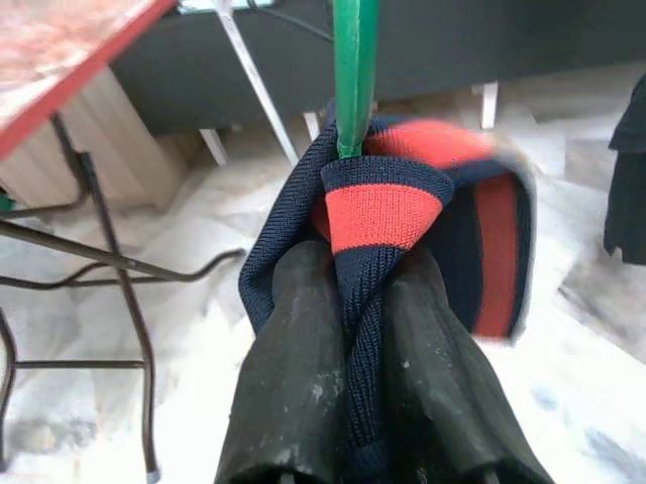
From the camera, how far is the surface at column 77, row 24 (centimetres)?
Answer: 57.5
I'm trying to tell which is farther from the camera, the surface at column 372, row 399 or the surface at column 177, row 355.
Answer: surface at column 177, row 355
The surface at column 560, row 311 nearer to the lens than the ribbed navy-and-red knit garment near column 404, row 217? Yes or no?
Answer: no
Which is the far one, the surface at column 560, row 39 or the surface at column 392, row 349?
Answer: surface at column 560, row 39
